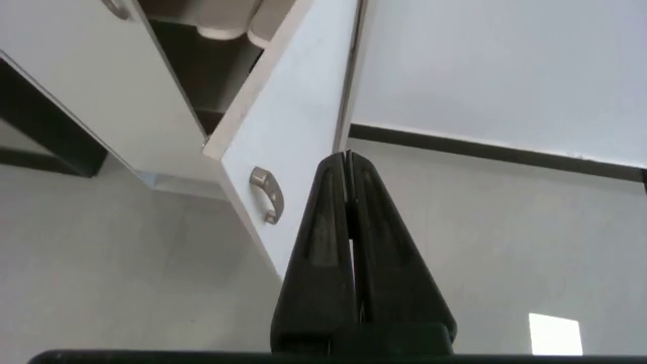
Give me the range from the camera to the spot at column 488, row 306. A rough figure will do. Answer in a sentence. I'd estimate 989 millimeters.
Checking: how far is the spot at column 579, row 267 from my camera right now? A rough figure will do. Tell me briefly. Close to 1031 millimeters.
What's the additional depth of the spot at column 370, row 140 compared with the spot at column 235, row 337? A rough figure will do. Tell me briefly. Close to 239 millimeters.
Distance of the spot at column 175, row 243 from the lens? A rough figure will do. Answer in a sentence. The spot at column 175, row 243 sits about 1014 millimeters away.
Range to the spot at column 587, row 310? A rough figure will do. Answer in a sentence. I'd estimate 991 millimeters.
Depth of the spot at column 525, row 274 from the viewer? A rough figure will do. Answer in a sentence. I'd estimate 1021 millimeters.
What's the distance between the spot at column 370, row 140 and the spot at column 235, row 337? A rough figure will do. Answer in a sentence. That's roughly 754 millimeters.
